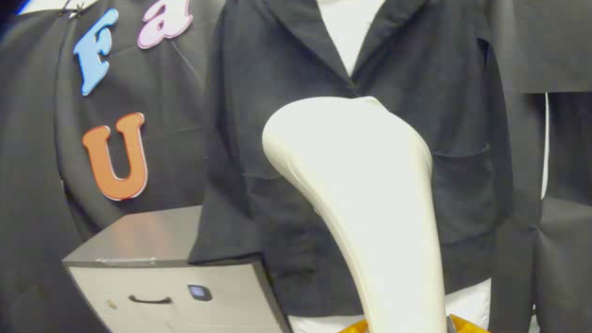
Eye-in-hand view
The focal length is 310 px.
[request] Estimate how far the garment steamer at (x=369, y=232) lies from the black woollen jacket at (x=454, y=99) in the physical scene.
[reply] About 0.330 m.
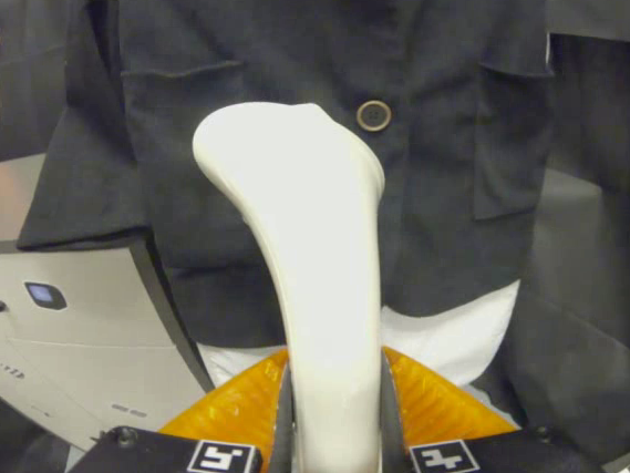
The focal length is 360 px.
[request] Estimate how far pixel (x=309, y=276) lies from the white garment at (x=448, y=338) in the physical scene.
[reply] About 0.267 m.
